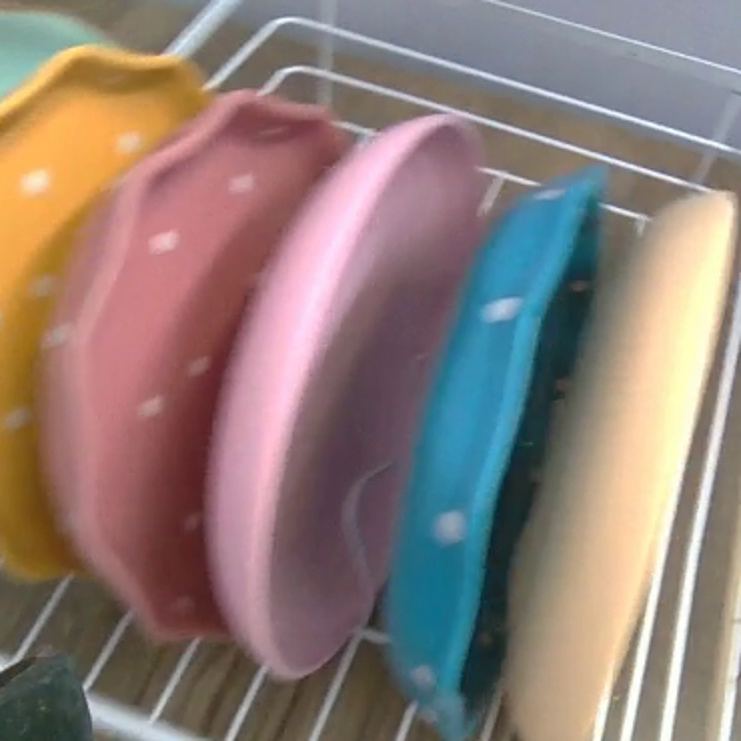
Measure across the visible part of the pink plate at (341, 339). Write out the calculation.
Physical size ~ 15.8 cm
Opposite edges: (254, 657), (405, 123)
Size in pixels = sqrt((405 - 254)**2 + (657 - 123)**2) = 555 px
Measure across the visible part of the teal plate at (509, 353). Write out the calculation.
Physical size ~ 15.8 cm
Opposite edges: (420, 714), (549, 184)
Size in pixels = sqrt((549 - 420)**2 + (714 - 184)**2) = 545 px
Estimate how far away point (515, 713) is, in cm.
22.3
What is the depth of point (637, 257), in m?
0.22
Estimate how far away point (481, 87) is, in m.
0.58
